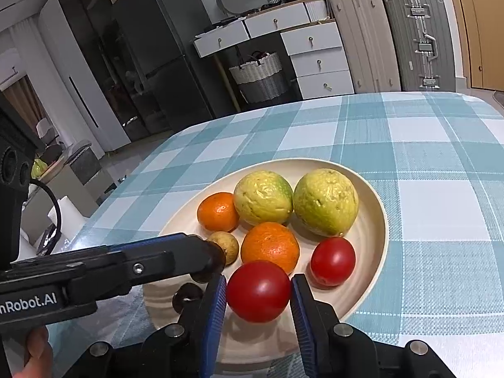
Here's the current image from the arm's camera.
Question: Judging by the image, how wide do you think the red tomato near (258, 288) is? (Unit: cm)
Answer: Just about 2.9 cm.

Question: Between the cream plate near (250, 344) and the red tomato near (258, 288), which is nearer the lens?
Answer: the red tomato

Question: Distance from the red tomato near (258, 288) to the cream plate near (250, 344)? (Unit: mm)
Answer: Around 60 mm.

